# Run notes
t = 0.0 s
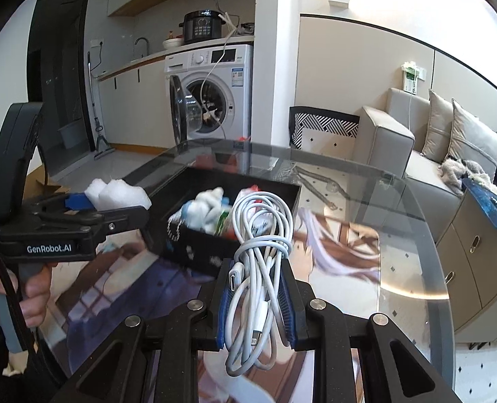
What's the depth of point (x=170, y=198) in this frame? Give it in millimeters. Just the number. 285
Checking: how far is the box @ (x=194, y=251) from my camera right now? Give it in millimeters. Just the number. 214
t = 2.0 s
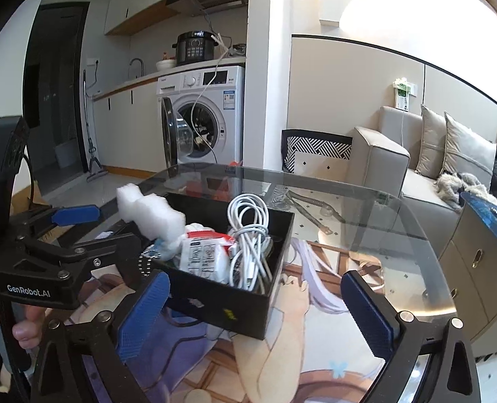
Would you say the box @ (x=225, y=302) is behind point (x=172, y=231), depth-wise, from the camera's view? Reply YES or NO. NO
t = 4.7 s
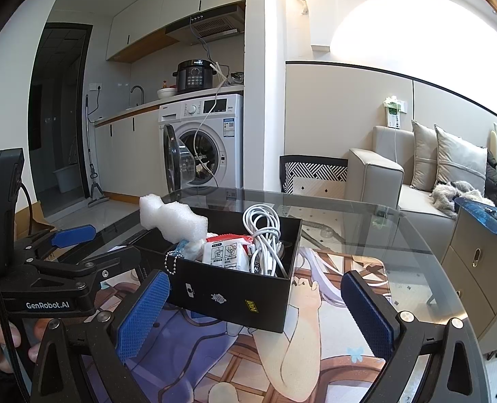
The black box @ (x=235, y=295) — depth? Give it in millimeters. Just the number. 173
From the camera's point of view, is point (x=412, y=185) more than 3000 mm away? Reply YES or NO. NO
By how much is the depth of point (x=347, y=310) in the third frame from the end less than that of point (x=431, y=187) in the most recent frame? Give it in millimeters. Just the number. 777
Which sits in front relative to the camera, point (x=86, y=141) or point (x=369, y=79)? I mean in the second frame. point (x=369, y=79)
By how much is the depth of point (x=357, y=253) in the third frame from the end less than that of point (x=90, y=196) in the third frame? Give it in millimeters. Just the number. 1597
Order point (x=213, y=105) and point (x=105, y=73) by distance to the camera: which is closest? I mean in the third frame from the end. point (x=213, y=105)
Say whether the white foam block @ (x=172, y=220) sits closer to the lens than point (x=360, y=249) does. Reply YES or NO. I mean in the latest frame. YES
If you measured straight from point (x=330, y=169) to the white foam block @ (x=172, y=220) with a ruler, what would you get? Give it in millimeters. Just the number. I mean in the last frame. 1536
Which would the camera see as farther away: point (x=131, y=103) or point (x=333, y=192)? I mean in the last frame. point (x=131, y=103)
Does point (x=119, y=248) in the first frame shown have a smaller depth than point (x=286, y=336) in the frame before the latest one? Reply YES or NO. NO
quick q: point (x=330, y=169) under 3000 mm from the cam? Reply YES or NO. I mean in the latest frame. YES
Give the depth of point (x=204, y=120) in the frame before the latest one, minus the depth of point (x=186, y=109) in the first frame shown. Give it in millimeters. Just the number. 221
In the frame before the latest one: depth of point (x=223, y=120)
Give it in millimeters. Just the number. 1119
